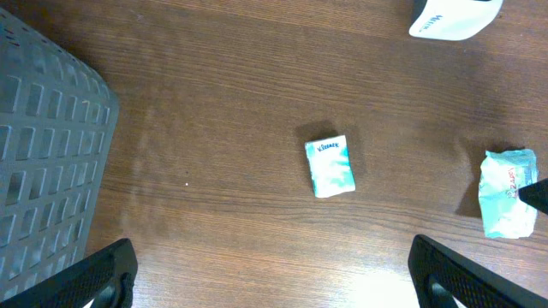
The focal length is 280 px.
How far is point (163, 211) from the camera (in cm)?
38.7
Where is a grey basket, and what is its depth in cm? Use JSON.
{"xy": [57, 98], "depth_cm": 24.5}
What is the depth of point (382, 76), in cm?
39.2
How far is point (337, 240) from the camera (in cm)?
39.3
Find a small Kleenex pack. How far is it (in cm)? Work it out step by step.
Location: (328, 150)
Endpoints: (324, 139), (335, 194)
Span in the image = sqrt((335 - 324)^2 + (194 - 139)^2) = 56 px
Actual span ≈ 7.3 cm
Distance from the camera = focal length * actual span / span in the image = 280 * 7.3 / 56 = 36.5 cm
